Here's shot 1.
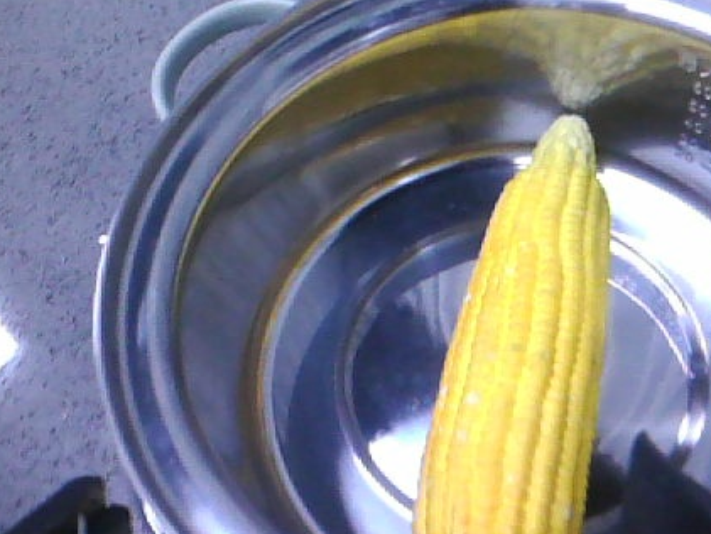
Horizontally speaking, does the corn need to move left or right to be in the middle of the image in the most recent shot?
left
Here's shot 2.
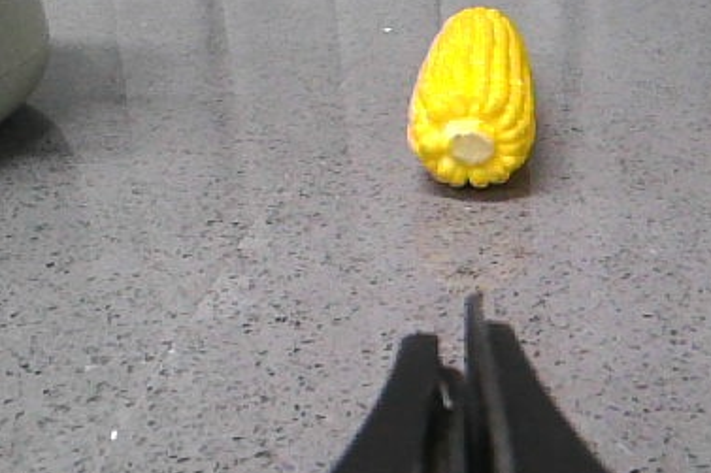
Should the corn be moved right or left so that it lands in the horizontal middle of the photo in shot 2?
left
